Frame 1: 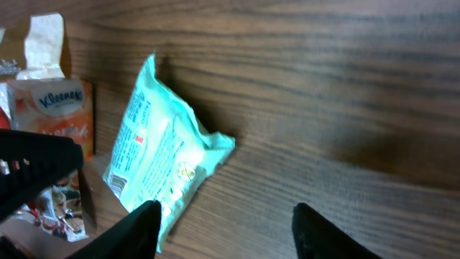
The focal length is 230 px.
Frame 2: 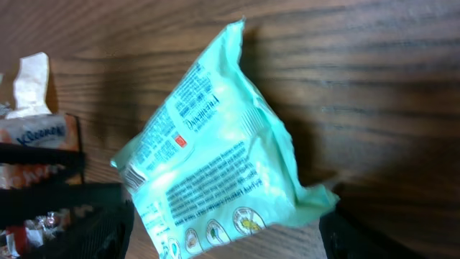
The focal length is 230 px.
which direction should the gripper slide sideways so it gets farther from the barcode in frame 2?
right
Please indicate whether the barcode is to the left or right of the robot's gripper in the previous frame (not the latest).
left
